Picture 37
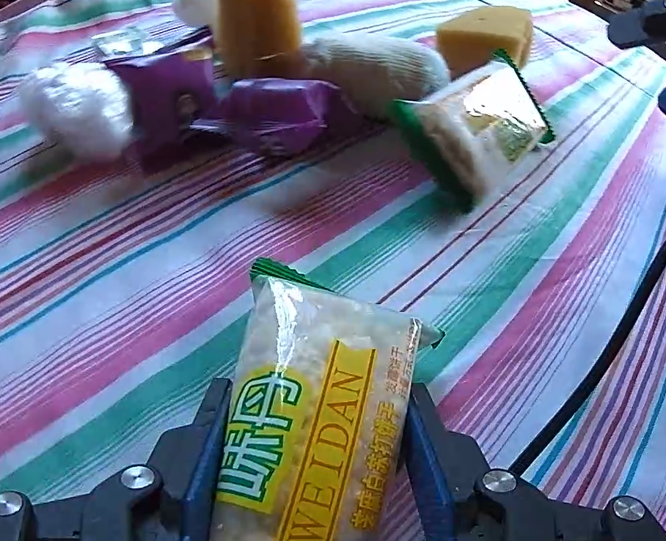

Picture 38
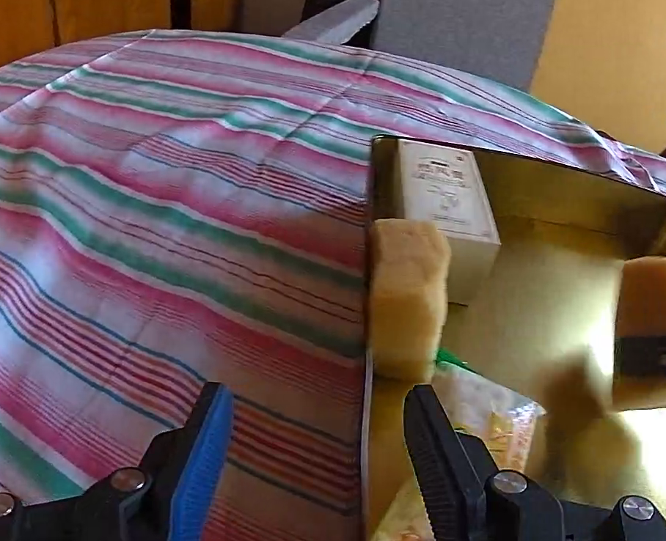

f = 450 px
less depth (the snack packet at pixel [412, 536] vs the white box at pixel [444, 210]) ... the snack packet
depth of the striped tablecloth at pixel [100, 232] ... 272 mm
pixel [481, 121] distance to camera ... 442 mm
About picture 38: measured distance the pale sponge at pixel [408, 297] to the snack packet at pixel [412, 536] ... 91 mm
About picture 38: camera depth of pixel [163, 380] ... 202 mm
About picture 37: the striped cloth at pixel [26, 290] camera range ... 143 mm
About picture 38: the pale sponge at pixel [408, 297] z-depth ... 174 mm
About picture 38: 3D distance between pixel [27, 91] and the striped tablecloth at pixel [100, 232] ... 321 mm
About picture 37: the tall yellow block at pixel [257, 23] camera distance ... 215 mm
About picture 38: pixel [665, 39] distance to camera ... 700 mm
